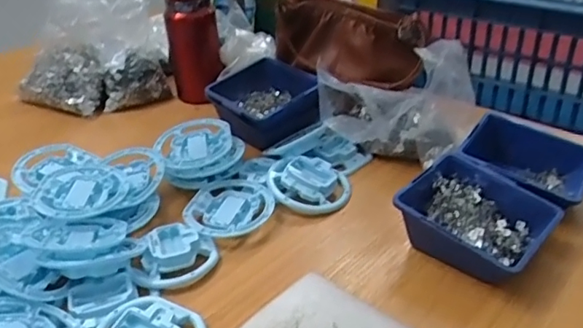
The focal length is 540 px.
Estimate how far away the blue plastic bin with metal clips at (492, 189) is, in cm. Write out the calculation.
Endpoints: (401, 189), (535, 253)
Real size ≈ 15.8 cm
Apparent size = √((535 − 401)² + (253 − 189)²) = 148 px
Distance = focal length × real size ÷ apparent size = 540 × 15.8 ÷ 148 = 57.6 cm
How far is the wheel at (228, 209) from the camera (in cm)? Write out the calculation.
Endpoints: (183, 219), (274, 197)
Real size ≈ 11.3 cm
Apparent size = √((274 − 183)² + (219 − 197)²) = 94 px
Distance = focal length × real size ÷ apparent size = 540 × 11.3 ÷ 94 = 64.9 cm
